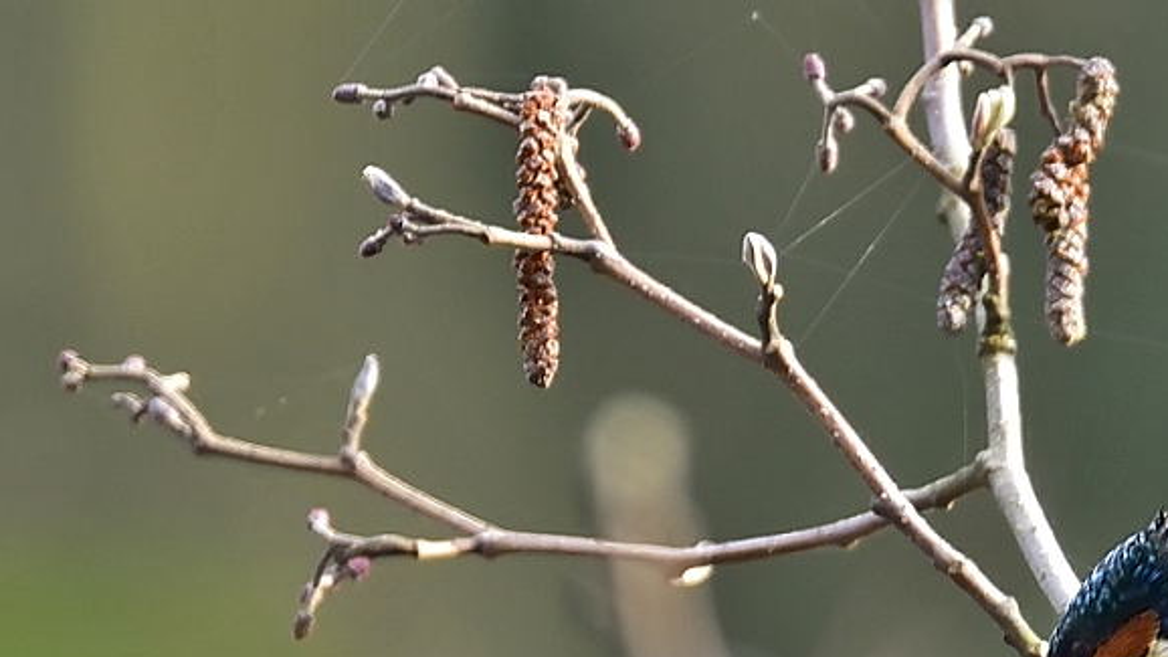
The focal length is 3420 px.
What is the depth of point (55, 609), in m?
0.366
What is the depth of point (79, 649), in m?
0.365
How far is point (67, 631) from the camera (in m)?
0.365
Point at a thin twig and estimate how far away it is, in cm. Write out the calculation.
Position in the image: (449, 514)
Edge pixels: (61, 377), (983, 482)
Span in the image = √((983 − 61)² + (482 − 377)²) = 928 px
True span ≈ 15.5 cm
Distance from the camera = focal length × true span ÷ span in the image = 3420 × 15.5 ÷ 928 = 57.1 cm
